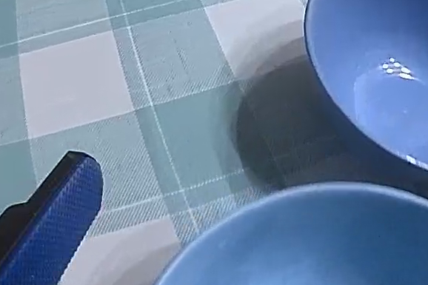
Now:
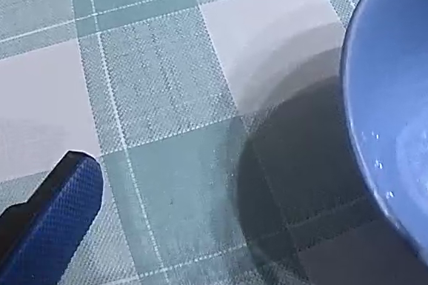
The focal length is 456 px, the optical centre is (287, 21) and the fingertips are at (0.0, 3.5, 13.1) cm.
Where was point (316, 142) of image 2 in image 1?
[295, 96]
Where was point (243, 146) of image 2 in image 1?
[240, 101]
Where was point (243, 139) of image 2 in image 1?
[240, 97]
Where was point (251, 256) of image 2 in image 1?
[248, 178]
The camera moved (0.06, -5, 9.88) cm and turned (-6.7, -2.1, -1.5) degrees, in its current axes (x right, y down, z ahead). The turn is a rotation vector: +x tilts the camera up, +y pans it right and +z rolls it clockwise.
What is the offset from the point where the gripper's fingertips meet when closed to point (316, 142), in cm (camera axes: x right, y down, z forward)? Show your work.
Same point in image 1: (295, 96)
Lens distortion: small
Without the rotation = (295, 96) rotated by (6.7, 2.1, 1.5) degrees = (310, 42)
Shift in y = 42 - 142 = -100 px
Pixels from centre = 42 - 21 = 21 px
Depth = (focal length * move down - pixels from centre * move ahead) / shift = (456 * (-5) - 21 * 9.88) / (-100) = (-2280 - 207.48) / (-100) = -2487.48 / (-100) = 24.9 cm
Right of the camera ~ 1.6 cm
Down from the camera ~ 6.8 cm
Offset = (right, down, depth) - fingertips = (1.6, 6.8, 24.9) - (0.0, 3.5, 13.1) = (1.6, 3.3, 11.8) cm
If I closed now, would that point be between the fingertips? no
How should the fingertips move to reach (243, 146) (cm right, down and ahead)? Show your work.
Same point in image 1: (240, 101)
Lens distortion: small
Without the rotation = (240, 101) rotated by (6.7, 2.1, 1.5) degrees = (256, 46)
Shift in y = 46 - 146 = -100 px
Pixels from centre = 46 - 21 = 25 px
Depth = (focal length * move down - pixels from centre * move ahead) / shift = (456 * (-5) - 25 * 9.88) / (-100) = (-2280 - 247) / (-100) = -2527 / (-100) = 25.3 cm
Right of the camera ~ -2.5 cm
Down from the camera ~ 7.1 cm
Offset = (right, down, depth) - fingertips = (-2.5, 7.1, 25.3) - (0.0, 3.5, 13.1) = (-2.5, 3.6, 12.2) cm
If I closed now, would that point be between the fingertips? no
